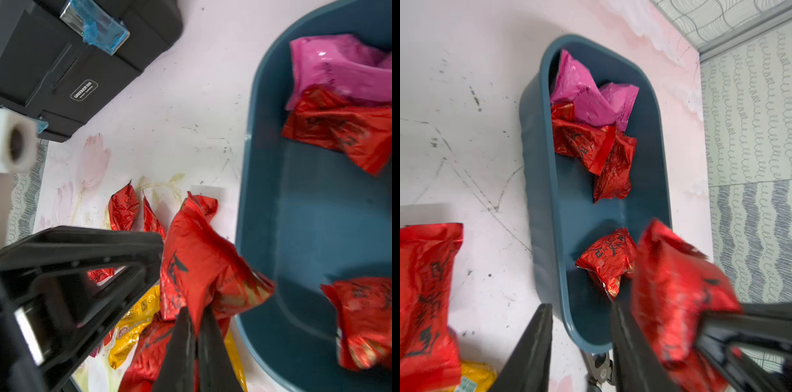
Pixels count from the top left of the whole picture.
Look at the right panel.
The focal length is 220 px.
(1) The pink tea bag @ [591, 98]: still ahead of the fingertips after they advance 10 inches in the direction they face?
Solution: no
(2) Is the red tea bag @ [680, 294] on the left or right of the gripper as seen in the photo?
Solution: right
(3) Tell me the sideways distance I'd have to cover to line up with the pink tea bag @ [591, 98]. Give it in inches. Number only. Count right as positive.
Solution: +0.4
